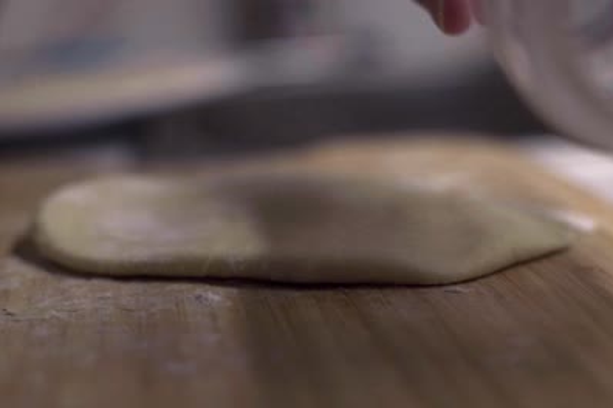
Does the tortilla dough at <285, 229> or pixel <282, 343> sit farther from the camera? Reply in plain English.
The tortilla dough at <285, 229>, by depth.
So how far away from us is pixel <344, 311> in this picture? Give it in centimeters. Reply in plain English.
Depth: 34.8cm.
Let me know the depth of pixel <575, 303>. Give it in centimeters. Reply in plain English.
Depth: 35.1cm.
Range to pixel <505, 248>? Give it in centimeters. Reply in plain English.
Pixel <505, 248> sits about 37.5cm away.
